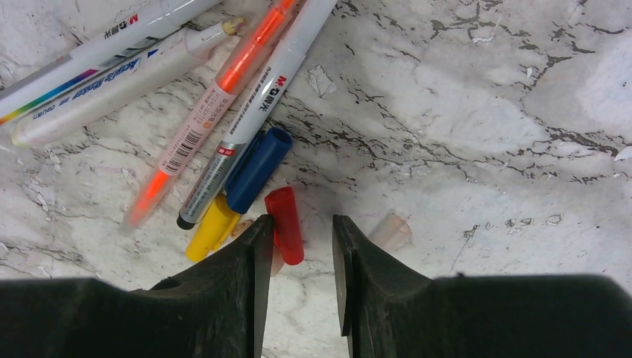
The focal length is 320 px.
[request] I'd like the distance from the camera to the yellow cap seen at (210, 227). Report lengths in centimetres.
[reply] 15.1 cm
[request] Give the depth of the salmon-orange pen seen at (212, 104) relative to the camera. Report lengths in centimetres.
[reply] 11.8 cm
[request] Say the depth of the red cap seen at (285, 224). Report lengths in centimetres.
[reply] 15.0 cm
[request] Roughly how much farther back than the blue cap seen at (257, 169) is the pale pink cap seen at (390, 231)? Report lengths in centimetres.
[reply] 2.4 cm
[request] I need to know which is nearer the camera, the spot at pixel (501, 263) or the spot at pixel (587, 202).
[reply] the spot at pixel (587, 202)
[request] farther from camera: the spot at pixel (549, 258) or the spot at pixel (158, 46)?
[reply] the spot at pixel (549, 258)
